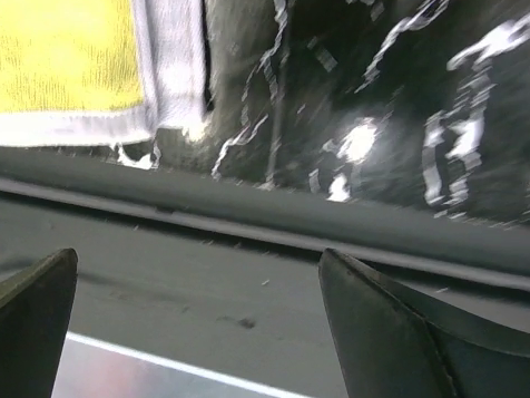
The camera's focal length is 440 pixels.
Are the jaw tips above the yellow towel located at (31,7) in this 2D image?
no
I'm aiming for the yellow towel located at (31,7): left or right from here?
left
